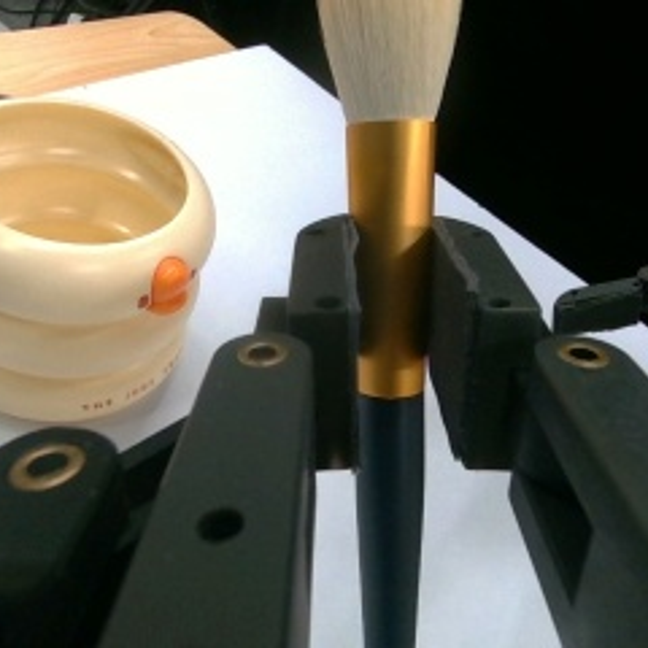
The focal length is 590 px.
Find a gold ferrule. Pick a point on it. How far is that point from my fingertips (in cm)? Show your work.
Where the fingertips would meet: pixel (382, 298), depth ≈ 10.8 cm
Gold ferrule: pixel (390, 144), depth ≈ 9.7 cm
Ahead = object depth - fingertip depth = 9.7 - 10.8 = -1.1 cm
Right of the fingertips ≈ 0.1 cm
Down from the fingertips ≈ -2.5 cm
Straight-line distance = √(ahead² + right² + down²) = √((-1.1)² + 0.1² + (-2.5)²) = 2.7 cm
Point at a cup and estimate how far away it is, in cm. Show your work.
Location: (55, 203)
Opposite edges: (32, 100), (102, 413)
Size in the image = √((102 - 32)² + (413 - 100)²) = 321 px
True size ≈ 12.4 cm
Distance from the camera = focal length · true size / size in the image = 590 · 12.4 / 321 = 22.8 cm
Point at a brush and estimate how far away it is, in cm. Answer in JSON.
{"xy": [390, 36], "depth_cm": 9.2}
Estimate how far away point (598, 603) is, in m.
0.061
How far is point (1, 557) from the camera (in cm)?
4.9
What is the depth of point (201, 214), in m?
0.217
